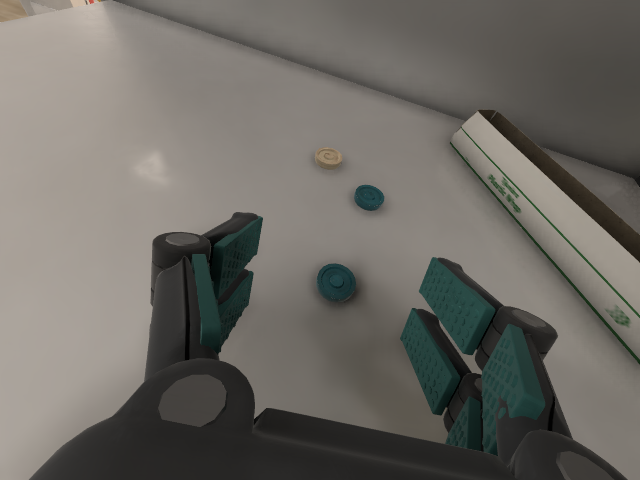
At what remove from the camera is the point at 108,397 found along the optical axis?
14.0cm

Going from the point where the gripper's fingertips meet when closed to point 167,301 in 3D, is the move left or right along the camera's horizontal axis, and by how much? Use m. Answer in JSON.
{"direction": "left", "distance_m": 0.043}

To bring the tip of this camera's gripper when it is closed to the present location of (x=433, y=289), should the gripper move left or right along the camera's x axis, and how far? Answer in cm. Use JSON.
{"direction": "right", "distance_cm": 4.5}

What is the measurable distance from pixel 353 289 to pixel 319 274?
2.8cm

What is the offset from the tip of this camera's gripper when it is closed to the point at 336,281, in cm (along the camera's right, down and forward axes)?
(0.4, 0.6, 6.9)

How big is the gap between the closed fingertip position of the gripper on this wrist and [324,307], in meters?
0.07

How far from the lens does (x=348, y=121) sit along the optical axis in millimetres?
353

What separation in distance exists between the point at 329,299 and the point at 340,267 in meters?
0.03

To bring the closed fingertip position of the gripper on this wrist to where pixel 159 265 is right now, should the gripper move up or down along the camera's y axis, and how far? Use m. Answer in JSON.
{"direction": "up", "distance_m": 0.018}

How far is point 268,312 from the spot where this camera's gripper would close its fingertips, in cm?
7.5

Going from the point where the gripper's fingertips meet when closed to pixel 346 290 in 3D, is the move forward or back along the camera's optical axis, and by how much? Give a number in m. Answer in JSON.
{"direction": "forward", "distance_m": 0.068}

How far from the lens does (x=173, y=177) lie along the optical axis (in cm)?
24.0

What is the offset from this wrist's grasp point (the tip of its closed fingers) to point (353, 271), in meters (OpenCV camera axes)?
(0.019, 0.001, 0.087)

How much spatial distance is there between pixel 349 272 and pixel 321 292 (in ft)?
0.09

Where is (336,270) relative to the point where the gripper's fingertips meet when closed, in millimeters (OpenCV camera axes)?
(5, -1, 77)

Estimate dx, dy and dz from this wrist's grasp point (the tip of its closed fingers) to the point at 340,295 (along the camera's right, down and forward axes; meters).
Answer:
(0.007, 0.015, 0.063)

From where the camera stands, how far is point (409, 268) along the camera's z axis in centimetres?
22.5

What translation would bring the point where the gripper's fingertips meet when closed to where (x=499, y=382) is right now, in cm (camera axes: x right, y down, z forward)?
(3.8, 1.2, -5.9)

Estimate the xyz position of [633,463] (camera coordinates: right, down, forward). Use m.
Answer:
(0.197, 0.140, 0.165)

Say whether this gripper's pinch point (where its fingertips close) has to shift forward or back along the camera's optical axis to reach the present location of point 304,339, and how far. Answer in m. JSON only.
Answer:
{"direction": "forward", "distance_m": 0.048}
